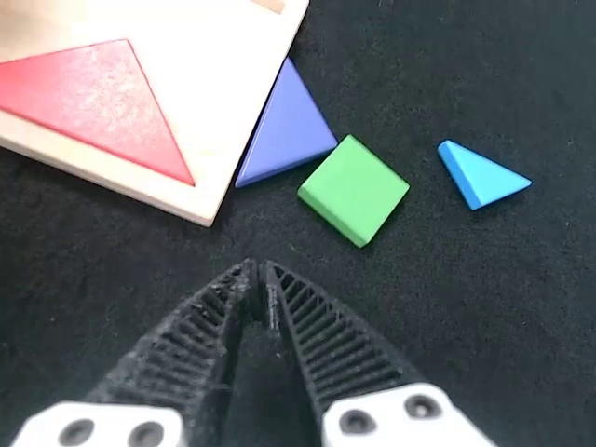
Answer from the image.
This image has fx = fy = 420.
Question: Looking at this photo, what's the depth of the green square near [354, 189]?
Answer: 17.5 centimeters

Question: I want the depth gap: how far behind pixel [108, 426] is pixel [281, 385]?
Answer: 7.7 centimeters

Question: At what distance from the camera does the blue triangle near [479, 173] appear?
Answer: 19.6 centimeters

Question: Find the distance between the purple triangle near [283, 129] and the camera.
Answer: 17.6 centimeters

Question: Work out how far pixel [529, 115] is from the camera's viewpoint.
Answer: 22.6 centimeters

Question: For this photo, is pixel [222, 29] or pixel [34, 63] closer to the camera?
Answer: pixel [34, 63]

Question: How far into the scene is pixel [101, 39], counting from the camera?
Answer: 17.4 centimeters

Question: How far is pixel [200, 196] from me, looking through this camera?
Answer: 16.0 centimeters

